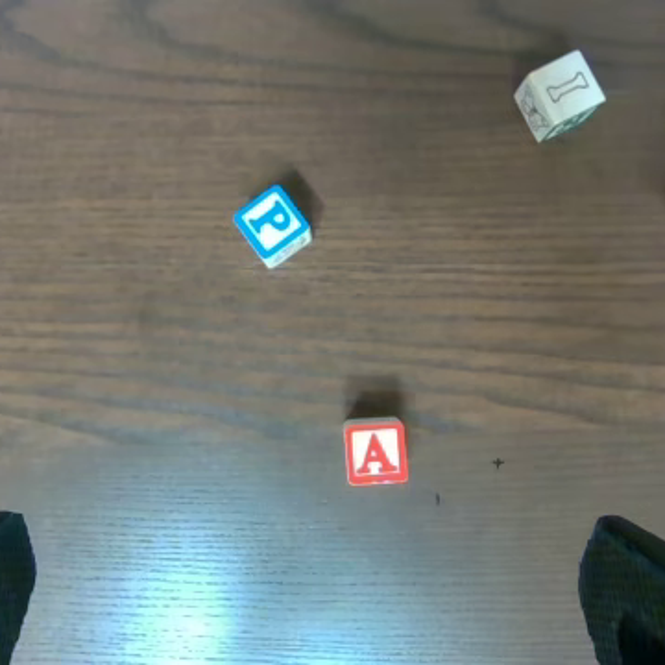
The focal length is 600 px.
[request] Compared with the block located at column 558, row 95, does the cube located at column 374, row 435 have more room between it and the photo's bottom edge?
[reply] no
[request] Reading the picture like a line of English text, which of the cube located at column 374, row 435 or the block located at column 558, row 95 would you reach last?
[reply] the block
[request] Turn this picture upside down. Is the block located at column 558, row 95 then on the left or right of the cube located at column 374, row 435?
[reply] left
